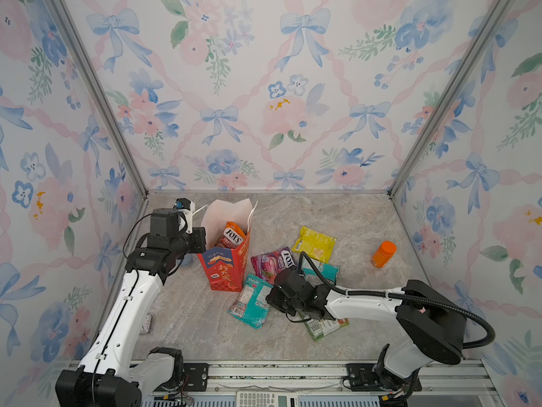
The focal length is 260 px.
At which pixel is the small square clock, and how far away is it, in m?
(145, 328), 0.816 m
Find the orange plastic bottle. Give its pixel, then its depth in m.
(386, 250), 0.915 m
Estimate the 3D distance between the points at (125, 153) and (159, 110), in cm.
24.6
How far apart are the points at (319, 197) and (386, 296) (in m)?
0.76
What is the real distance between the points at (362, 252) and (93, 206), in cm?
99.7
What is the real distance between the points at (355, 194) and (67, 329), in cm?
120.8
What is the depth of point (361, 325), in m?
0.86
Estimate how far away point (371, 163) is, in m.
1.15
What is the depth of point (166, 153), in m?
1.11
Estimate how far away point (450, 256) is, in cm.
91.2
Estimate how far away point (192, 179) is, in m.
1.22
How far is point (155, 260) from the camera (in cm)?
52.5
